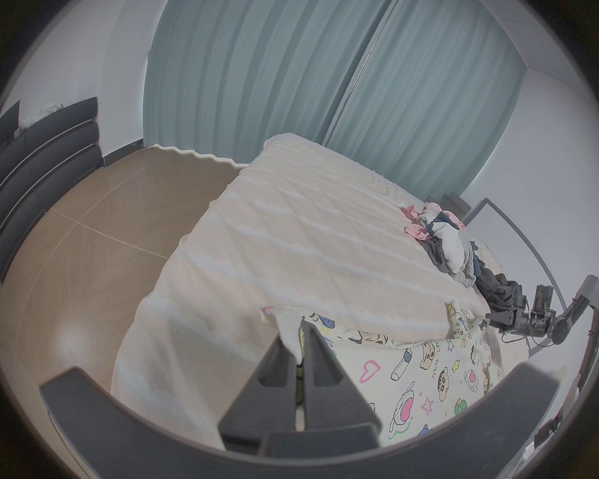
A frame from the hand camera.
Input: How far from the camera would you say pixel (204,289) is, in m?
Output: 0.149 m
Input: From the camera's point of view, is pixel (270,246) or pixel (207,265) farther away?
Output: pixel (270,246)
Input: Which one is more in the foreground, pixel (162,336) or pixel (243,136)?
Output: pixel (162,336)
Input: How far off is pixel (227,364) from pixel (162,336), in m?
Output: 0.063 m
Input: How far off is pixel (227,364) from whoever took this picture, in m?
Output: 0.109 m
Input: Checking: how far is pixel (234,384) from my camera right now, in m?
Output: 0.099 m
